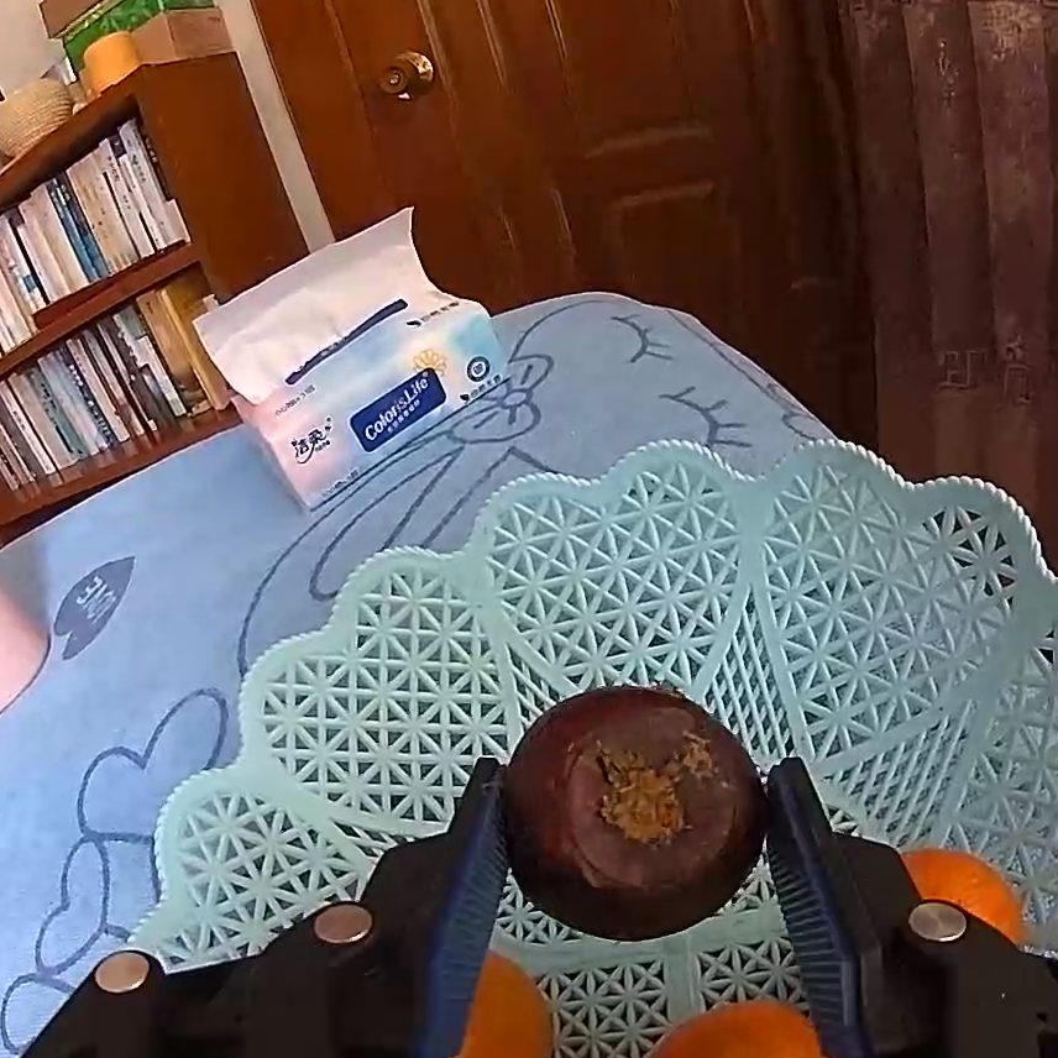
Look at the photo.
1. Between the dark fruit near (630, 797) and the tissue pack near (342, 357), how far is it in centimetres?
30.5 centimetres.
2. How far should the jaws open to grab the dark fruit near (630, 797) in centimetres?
3.9 centimetres.
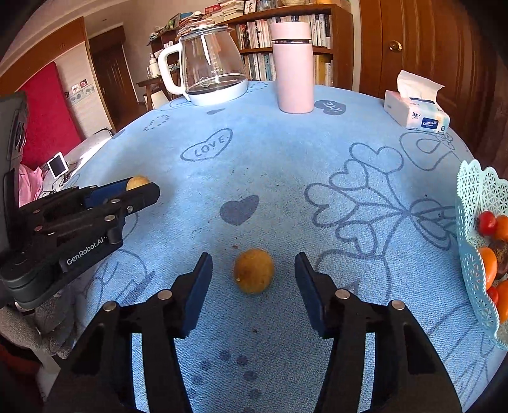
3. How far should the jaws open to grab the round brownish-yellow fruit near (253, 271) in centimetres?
2.5 centimetres.
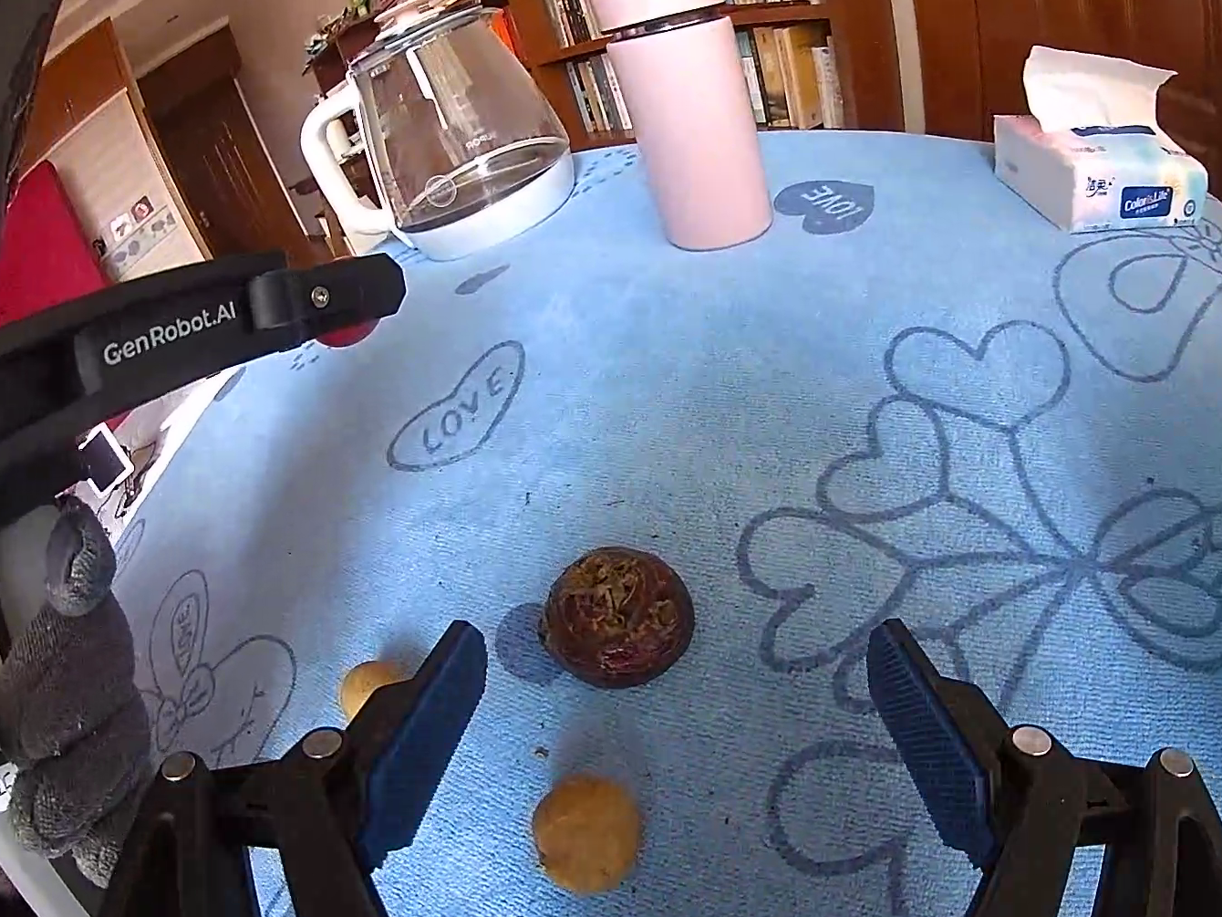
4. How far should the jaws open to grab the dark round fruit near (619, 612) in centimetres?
3.9 centimetres.
